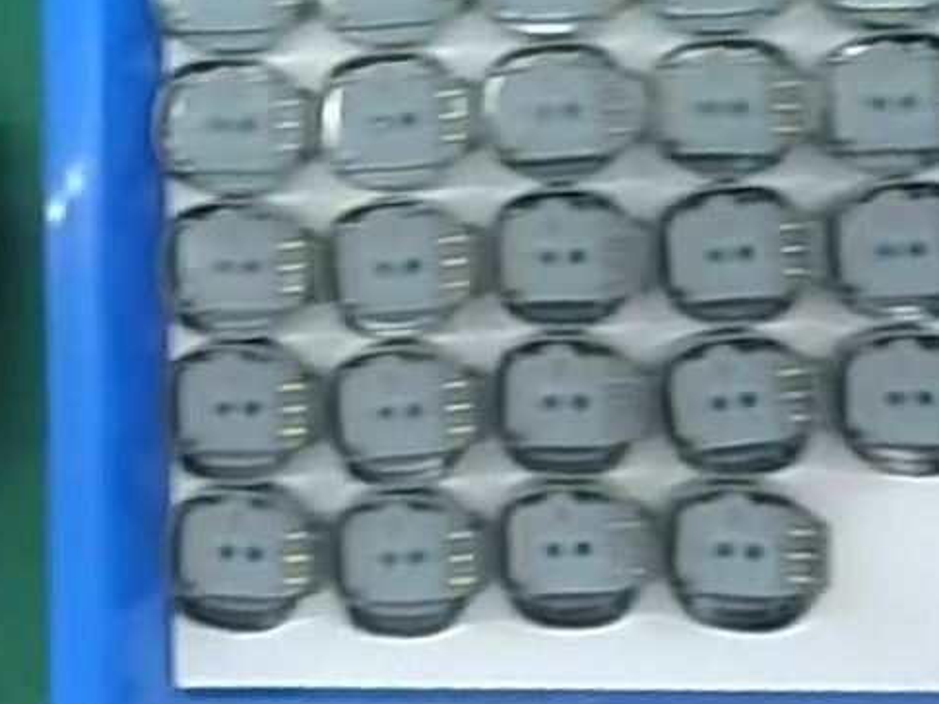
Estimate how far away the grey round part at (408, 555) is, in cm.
26.4
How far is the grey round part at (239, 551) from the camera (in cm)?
26.7
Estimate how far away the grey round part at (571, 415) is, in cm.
26.2
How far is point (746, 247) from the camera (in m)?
0.26
